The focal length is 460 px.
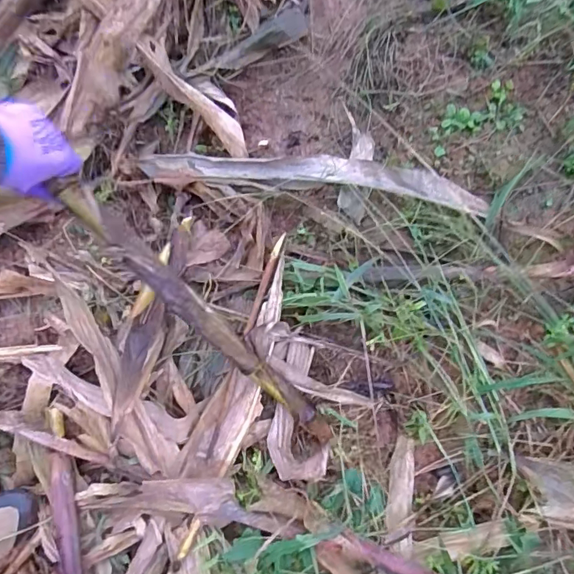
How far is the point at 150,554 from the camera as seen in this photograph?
0.67 metres

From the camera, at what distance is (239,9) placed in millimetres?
923

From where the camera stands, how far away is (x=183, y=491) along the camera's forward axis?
0.65m

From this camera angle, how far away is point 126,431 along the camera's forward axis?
687 mm

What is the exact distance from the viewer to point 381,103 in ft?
2.72

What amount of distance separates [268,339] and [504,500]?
390 millimetres

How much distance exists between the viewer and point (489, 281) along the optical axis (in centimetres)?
65.0

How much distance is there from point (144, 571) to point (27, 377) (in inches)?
14.69

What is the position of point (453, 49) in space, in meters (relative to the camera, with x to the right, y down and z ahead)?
(0.304, -0.434, 0.830)

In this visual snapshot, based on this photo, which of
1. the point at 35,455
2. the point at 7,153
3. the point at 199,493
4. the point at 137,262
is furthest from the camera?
the point at 35,455

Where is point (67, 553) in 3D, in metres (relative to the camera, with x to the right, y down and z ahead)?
(-0.334, 0.406, 0.701)

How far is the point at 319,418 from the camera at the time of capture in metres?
0.70

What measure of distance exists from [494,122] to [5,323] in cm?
94.2

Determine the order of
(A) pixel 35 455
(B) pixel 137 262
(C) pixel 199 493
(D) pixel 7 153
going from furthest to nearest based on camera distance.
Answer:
(A) pixel 35 455 → (C) pixel 199 493 → (B) pixel 137 262 → (D) pixel 7 153

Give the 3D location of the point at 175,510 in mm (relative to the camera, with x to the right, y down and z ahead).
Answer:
(-159, 320, 657)

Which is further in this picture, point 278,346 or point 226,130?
point 226,130

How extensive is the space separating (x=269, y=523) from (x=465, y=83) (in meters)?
0.79

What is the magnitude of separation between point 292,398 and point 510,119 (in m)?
0.59

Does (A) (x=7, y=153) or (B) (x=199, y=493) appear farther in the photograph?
(B) (x=199, y=493)

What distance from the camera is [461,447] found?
26.17 inches

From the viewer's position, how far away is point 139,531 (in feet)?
2.24

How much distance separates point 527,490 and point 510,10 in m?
0.79
